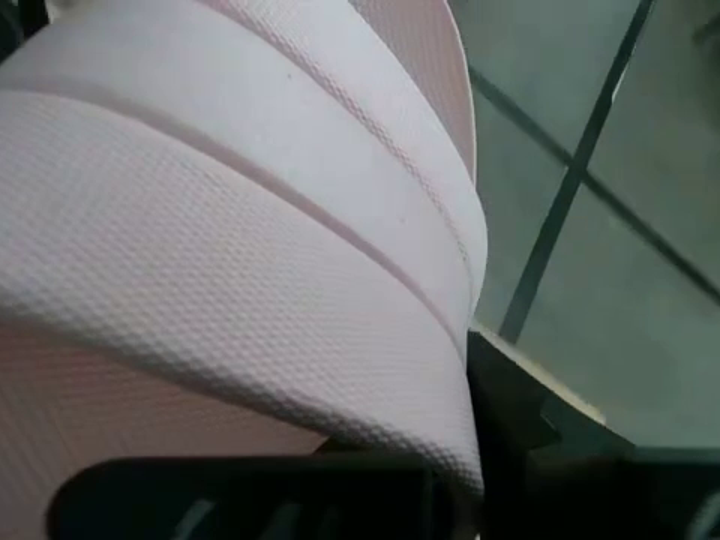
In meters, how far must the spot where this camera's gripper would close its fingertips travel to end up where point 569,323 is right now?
1.651

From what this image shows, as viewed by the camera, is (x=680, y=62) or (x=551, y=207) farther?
(x=680, y=62)

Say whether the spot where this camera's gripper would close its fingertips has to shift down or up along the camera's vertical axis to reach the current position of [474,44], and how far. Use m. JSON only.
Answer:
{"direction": "up", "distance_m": 0.886}

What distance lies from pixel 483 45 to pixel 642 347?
1.295 meters

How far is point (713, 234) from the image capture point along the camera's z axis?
2.098 metres

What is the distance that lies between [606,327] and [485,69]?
1.060 metres

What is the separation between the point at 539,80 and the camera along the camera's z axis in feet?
6.308

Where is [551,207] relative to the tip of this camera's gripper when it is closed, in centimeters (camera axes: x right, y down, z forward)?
(68.1, -24.7, 162.0)

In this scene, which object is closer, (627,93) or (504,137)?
(504,137)

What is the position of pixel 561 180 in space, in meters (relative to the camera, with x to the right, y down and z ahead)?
(0.771, -0.341, 1.794)

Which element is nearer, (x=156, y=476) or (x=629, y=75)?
(x=156, y=476)

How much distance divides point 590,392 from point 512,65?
1278 mm

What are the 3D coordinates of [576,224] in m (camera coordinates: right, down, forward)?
(0.812, -0.171, 1.754)

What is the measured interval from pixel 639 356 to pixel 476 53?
4.223ft

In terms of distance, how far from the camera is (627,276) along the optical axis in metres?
1.784

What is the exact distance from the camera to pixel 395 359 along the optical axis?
7.3cm

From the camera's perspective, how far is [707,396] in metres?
1.758

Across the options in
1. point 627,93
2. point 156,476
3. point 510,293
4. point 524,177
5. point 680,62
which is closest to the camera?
point 156,476

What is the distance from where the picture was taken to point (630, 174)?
1980mm

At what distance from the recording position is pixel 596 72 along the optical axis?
2.105 m

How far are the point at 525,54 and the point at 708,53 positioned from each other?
4.954ft

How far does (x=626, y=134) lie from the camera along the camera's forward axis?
205.2cm

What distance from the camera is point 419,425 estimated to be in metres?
0.064

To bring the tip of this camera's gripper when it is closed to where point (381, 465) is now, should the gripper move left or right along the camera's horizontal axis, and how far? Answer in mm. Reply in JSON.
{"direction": "left", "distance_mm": 19}

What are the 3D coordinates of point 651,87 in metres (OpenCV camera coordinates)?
(1.426, -0.893, 2.248)

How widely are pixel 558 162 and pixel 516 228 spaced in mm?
405

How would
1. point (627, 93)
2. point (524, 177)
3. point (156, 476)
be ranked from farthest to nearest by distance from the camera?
point (627, 93)
point (524, 177)
point (156, 476)
